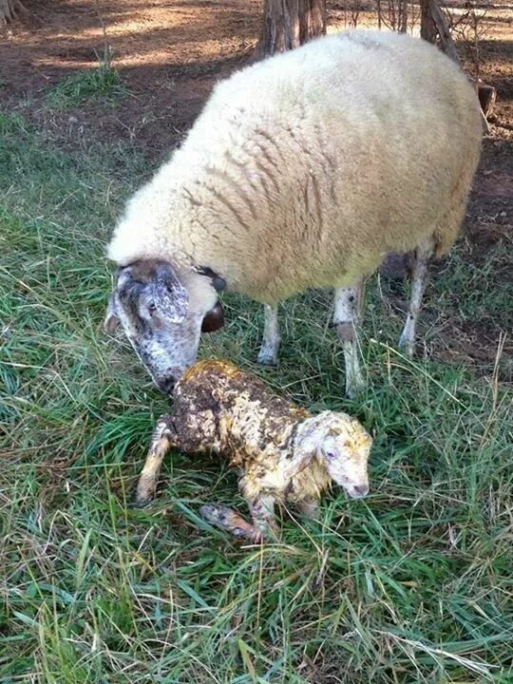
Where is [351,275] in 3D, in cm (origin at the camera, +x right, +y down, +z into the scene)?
(38, -26, 304)

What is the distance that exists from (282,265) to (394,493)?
92cm

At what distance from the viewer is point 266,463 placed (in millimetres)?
2242

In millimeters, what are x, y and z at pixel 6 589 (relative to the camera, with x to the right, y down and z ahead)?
(-677, 669, 2096)

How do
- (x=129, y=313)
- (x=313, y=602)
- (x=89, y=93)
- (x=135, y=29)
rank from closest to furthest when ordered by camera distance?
1. (x=313, y=602)
2. (x=129, y=313)
3. (x=89, y=93)
4. (x=135, y=29)

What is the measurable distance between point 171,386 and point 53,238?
1.66 metres

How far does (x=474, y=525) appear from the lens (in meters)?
2.32

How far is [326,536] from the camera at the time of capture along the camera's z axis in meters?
2.21

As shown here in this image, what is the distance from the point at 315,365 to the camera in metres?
3.21

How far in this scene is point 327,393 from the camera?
3.01 metres

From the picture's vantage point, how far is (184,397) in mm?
2408

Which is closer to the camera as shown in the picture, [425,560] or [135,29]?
[425,560]

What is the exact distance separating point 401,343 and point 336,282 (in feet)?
2.10

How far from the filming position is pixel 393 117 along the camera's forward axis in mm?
2996

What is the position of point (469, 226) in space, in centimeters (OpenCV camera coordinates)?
(129, -70, 468)

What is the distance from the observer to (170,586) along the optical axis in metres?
2.11

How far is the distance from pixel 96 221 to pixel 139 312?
5.94ft

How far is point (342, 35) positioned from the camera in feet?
11.1

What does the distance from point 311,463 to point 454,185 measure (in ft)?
6.07

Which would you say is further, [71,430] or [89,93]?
[89,93]

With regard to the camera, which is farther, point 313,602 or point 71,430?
point 71,430

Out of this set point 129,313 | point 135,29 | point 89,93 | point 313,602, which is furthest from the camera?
point 135,29

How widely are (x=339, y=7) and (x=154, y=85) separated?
10.1ft
